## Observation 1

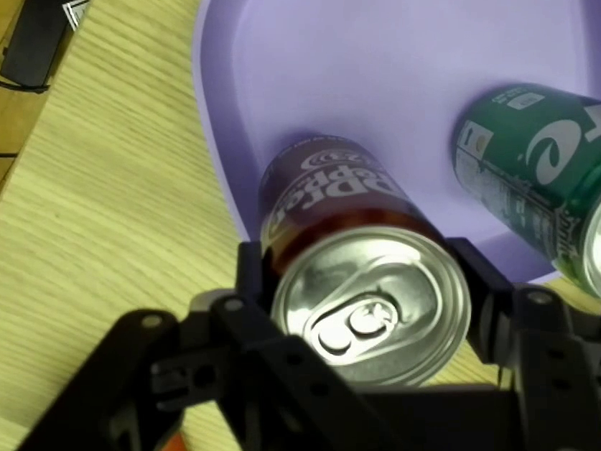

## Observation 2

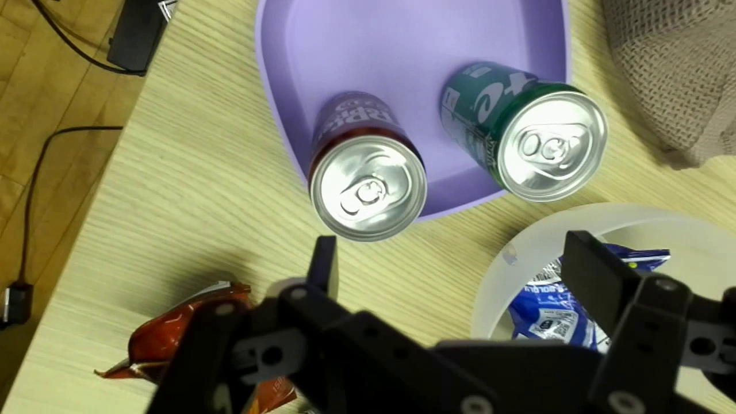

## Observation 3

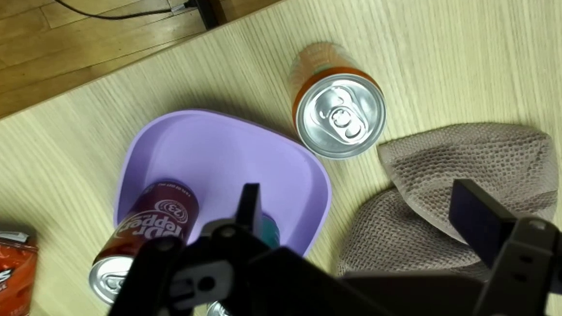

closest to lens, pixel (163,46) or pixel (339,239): pixel (339,239)
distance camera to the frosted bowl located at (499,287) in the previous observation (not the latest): 27.6 centimetres
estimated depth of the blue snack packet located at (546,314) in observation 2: 33.7 centimetres
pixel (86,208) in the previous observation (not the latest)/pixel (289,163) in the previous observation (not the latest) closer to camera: pixel (289,163) in the previous observation (not the latest)
